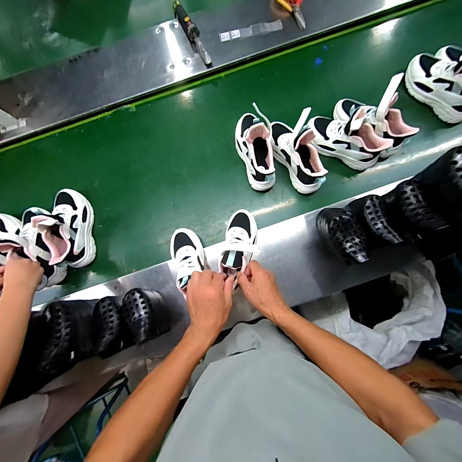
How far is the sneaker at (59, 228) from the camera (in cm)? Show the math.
Edges: (69, 189), (69, 266)
Actual size across the view ≈ 23.1 cm
Apparent size = 266 - 189 = 77 px
Focal length ≈ 200 px
Distance from the camera = focal length * actual size / apparent size = 200 * 23.1 / 77 = 60.0 cm
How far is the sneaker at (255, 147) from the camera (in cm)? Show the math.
Edges: (249, 113), (259, 191)
Actual size across the view ≈ 23.1 cm
Apparent size = sqrt((259 - 249)^2 + (191 - 113)^2) = 79 px
Distance from the camera = focal length * actual size / apparent size = 200 * 23.1 / 79 = 58.5 cm
